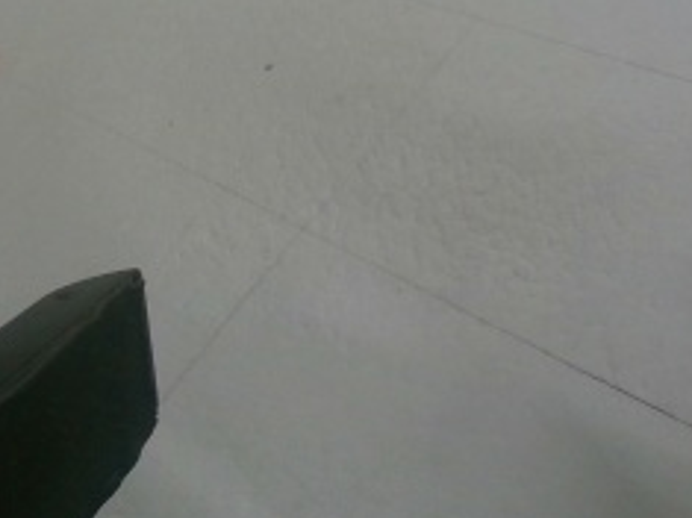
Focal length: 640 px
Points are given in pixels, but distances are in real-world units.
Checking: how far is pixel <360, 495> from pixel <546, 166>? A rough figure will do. 10 cm
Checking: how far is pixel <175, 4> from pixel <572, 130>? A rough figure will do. 15 cm
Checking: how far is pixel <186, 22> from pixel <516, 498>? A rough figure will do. 19 cm
